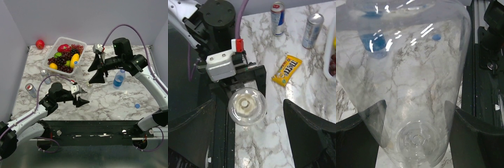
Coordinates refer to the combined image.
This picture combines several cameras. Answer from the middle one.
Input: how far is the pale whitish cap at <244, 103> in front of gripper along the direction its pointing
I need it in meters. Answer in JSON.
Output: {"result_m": 0.021}
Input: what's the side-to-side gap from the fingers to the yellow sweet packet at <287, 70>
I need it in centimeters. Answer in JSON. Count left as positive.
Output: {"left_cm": -13.0}
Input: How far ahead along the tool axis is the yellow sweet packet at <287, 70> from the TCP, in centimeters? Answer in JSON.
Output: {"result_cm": 29.3}
